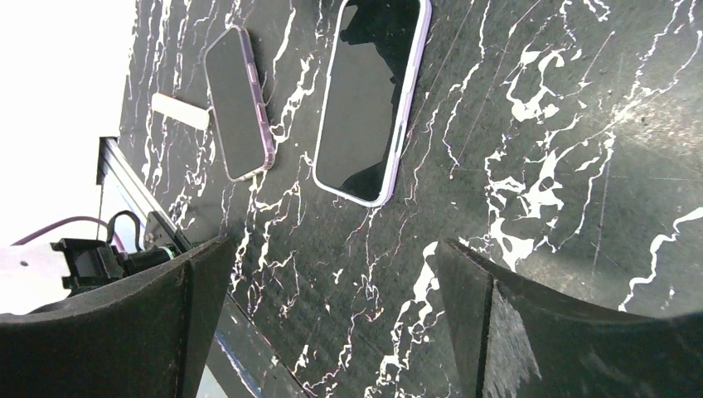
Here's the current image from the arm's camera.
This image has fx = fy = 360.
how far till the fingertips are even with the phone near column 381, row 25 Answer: 6.9 inches
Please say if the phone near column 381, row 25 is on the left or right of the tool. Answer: right
